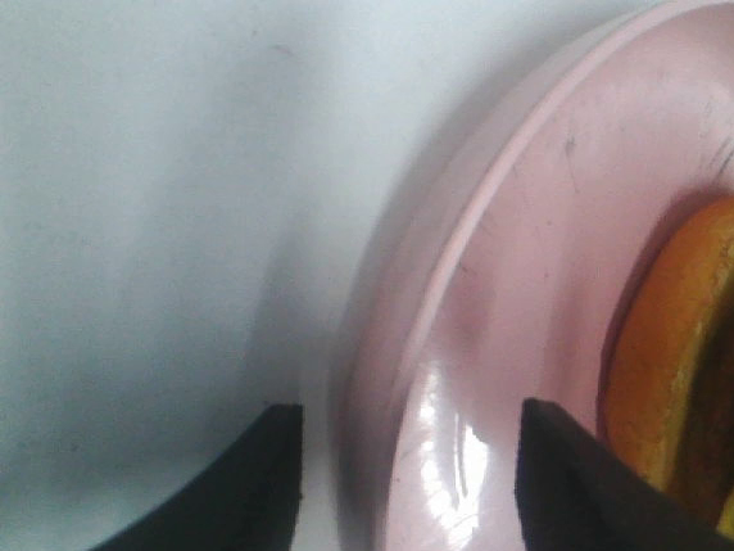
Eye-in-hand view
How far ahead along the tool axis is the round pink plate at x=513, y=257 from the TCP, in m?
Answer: 0.044 m
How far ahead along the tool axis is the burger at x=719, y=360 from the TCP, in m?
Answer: 0.038 m
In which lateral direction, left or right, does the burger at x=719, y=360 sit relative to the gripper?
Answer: Right
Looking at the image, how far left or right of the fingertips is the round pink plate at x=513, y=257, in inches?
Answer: Right by 1.0 in
